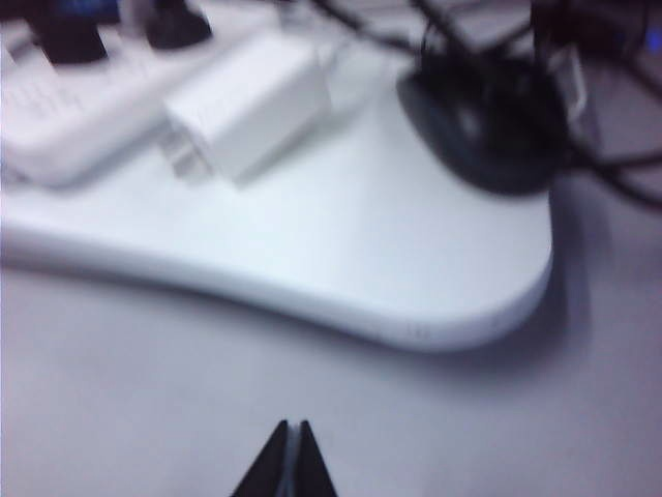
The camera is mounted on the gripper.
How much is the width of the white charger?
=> roughly 5.4 centimetres
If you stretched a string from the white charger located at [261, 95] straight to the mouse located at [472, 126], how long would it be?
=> roughly 9.6 centimetres
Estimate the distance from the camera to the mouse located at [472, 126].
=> roughly 20.0 centimetres
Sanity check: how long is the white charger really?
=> roughly 8.8 centimetres
